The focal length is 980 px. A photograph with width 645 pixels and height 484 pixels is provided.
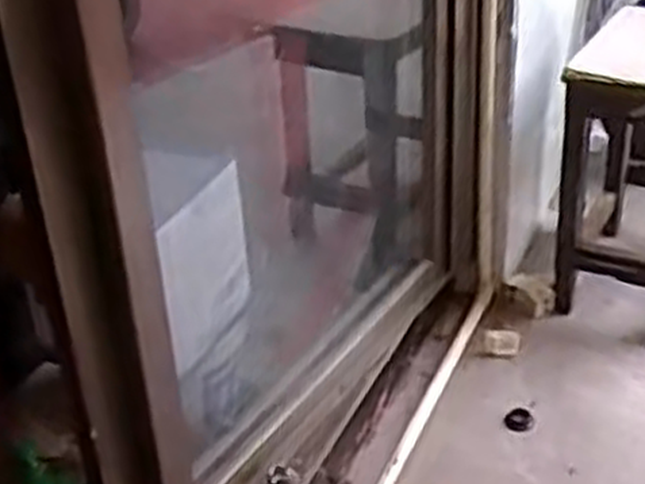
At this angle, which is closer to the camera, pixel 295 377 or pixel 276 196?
pixel 295 377

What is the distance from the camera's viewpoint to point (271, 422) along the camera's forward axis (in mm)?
1228

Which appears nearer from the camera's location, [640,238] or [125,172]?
[125,172]

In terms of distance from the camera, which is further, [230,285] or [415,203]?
[415,203]

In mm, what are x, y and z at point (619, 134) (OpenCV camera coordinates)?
(522, -189, 1723)

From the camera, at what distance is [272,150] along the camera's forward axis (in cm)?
174.1

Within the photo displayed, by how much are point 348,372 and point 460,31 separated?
0.50 meters

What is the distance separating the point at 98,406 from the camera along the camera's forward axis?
97.3cm

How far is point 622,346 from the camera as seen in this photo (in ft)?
4.98

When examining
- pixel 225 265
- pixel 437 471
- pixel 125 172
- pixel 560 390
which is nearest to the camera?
pixel 125 172

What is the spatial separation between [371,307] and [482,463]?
0.27 meters

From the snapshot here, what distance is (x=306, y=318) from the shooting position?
1536 millimetres

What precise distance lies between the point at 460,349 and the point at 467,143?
1.033ft

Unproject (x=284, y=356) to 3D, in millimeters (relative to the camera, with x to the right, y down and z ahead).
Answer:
(-56, 169, 1460)

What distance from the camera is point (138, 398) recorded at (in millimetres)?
965

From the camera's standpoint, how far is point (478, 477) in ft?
4.23

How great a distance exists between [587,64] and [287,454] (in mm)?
698

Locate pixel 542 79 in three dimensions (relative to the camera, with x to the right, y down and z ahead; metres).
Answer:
(0.390, -0.288, 1.733)

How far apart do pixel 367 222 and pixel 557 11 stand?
0.65 metres

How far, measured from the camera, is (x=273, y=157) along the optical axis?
1.75 m

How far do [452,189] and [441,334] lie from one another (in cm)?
23.4

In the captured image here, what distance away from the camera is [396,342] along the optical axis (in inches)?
56.46

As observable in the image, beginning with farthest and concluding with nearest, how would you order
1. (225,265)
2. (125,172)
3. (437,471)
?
(437,471)
(225,265)
(125,172)
